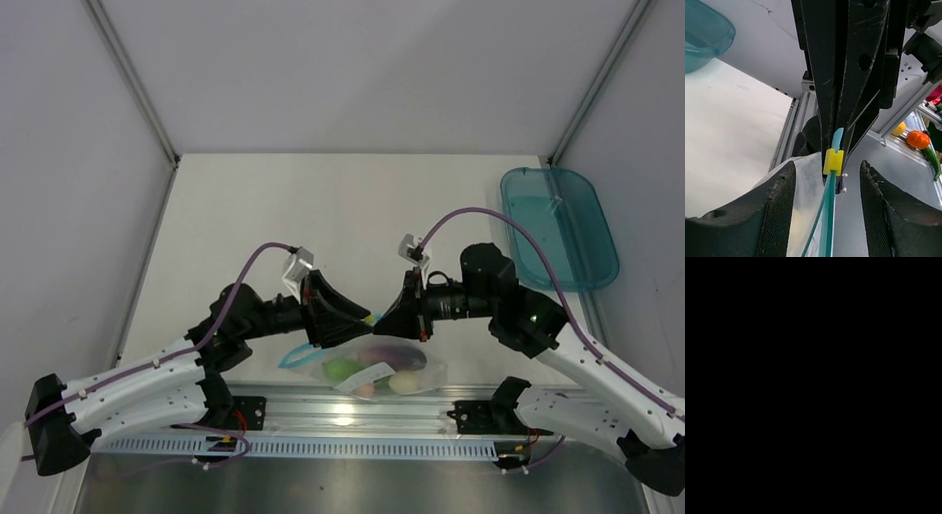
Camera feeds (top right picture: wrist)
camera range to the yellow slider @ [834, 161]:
6.0 inches
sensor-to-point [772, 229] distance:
3.5 inches
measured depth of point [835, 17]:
5.6 inches
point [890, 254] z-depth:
2.9 inches
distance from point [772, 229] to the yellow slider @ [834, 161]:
2.8 inches
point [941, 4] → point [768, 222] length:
10.6 inches
